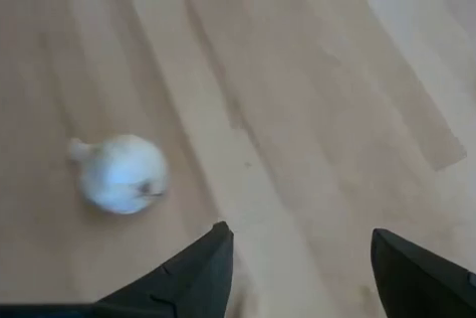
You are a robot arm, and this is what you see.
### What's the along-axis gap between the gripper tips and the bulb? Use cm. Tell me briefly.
Around 6.7 centimetres to go.

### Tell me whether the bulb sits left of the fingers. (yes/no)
Yes

